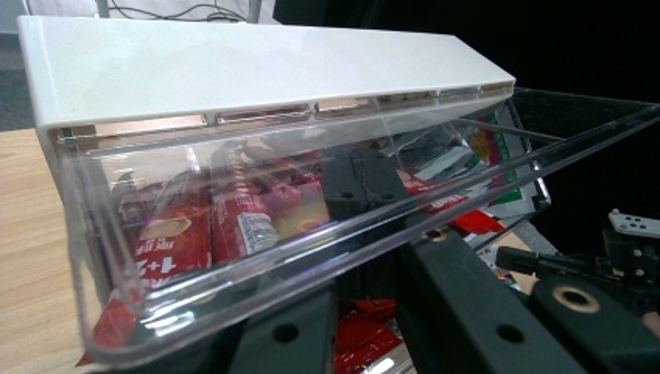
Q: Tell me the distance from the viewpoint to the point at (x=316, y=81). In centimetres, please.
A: The distance from the camera to the point at (x=316, y=81) is 15.1 cm.
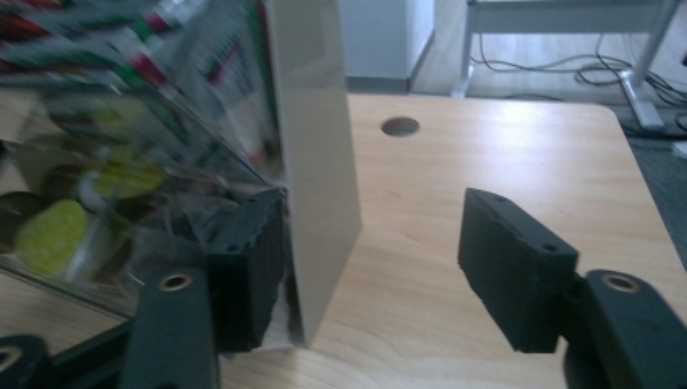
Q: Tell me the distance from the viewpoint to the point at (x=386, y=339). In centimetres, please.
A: The distance from the camera to the point at (x=386, y=339) is 25.4 cm.
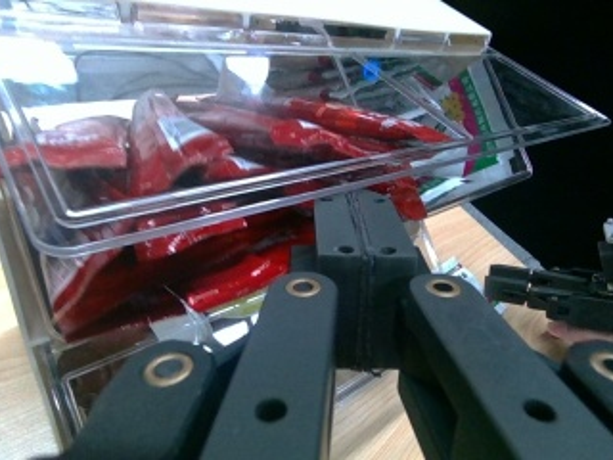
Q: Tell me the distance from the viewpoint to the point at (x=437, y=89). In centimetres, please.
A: The distance from the camera to the point at (x=437, y=89) is 25.6 cm.
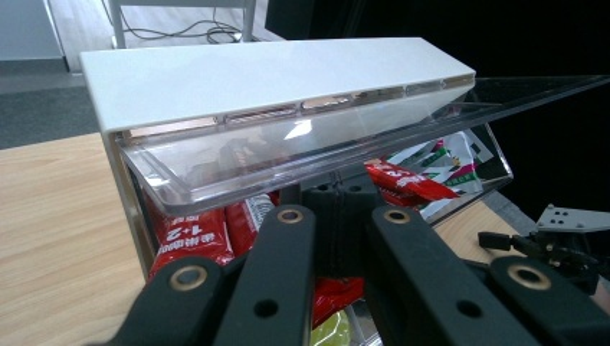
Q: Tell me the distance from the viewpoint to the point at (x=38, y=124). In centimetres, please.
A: The distance from the camera to the point at (x=38, y=124) is 118.4 cm.
